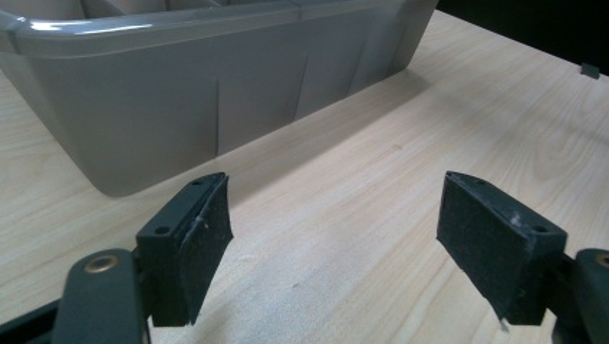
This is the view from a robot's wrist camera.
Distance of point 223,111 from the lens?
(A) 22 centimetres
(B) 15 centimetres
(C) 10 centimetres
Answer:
B
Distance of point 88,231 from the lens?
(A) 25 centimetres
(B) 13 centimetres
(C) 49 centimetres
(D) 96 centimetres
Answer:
B
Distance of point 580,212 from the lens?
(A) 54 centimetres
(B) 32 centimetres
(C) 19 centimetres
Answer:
C
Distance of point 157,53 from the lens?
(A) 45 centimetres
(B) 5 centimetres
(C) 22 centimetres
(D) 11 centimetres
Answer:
D
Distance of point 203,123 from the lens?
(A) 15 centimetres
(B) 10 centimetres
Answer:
A
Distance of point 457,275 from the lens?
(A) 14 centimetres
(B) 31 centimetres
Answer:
A
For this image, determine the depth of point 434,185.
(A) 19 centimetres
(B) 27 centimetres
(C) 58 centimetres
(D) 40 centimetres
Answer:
A
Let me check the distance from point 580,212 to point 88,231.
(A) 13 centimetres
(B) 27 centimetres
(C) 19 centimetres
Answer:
B
